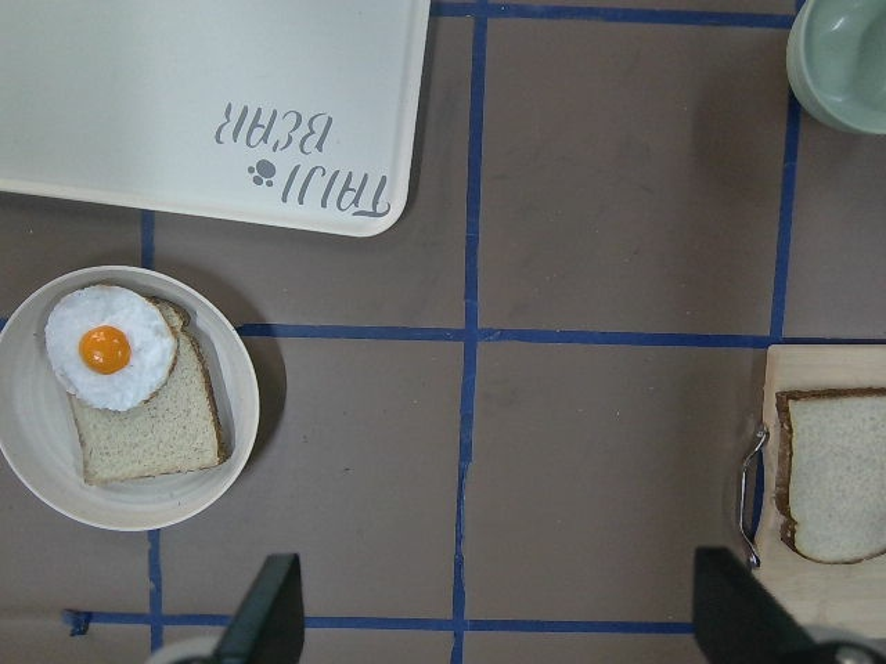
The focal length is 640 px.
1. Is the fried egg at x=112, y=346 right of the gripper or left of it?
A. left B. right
A. left
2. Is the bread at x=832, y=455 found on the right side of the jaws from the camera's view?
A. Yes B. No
A. Yes
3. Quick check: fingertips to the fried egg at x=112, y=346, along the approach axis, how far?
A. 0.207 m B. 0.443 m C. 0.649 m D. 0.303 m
D. 0.303 m
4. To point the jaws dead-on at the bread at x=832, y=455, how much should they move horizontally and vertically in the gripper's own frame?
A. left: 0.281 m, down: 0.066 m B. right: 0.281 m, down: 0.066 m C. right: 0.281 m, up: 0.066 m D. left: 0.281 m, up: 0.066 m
B. right: 0.281 m, down: 0.066 m
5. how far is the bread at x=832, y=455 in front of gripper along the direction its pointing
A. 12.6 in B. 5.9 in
A. 12.6 in
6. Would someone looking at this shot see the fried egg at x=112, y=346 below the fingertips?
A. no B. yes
A. no
